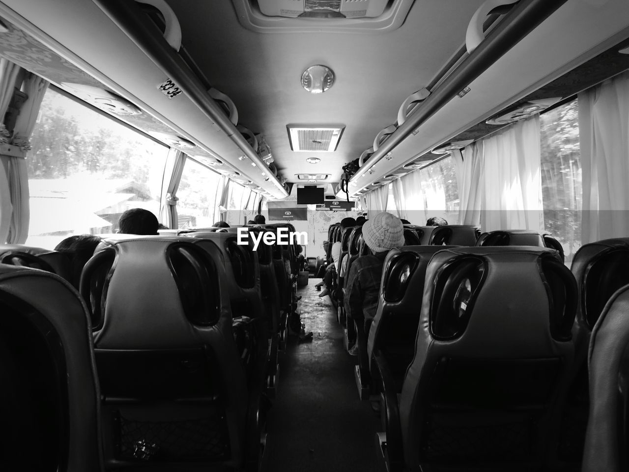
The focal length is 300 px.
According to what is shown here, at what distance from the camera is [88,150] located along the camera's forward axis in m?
3.68

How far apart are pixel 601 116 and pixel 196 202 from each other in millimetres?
7685

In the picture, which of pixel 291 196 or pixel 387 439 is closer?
pixel 387 439

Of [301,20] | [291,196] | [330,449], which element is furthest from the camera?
[291,196]

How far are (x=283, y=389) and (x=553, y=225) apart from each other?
11.9ft

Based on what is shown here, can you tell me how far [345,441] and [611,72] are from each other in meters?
3.57

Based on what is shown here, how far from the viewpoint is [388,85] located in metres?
3.87

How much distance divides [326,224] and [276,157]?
19.8ft

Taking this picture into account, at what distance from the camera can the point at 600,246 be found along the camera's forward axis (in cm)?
131

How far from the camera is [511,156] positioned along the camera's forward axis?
4137mm

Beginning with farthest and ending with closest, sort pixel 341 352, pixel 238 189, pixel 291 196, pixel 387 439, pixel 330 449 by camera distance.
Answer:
1. pixel 291 196
2. pixel 238 189
3. pixel 341 352
4. pixel 330 449
5. pixel 387 439

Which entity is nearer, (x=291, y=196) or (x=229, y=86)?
(x=229, y=86)

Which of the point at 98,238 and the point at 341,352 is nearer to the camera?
the point at 98,238

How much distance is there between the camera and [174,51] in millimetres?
2102

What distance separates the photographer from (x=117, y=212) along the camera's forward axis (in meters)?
4.38

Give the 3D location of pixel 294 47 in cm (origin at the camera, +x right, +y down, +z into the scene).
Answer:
(-20, -186, 296)

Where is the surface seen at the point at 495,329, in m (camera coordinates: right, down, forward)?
(0.70, 0.36, 1.15)

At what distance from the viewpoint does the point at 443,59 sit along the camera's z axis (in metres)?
3.23

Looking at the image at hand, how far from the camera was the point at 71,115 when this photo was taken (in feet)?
11.4

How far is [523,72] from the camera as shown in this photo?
2.04m

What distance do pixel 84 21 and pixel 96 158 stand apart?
2.75m

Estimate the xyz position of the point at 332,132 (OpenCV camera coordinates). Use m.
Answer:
(0.34, -1.95, 5.64)

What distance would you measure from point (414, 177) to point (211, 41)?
640 cm
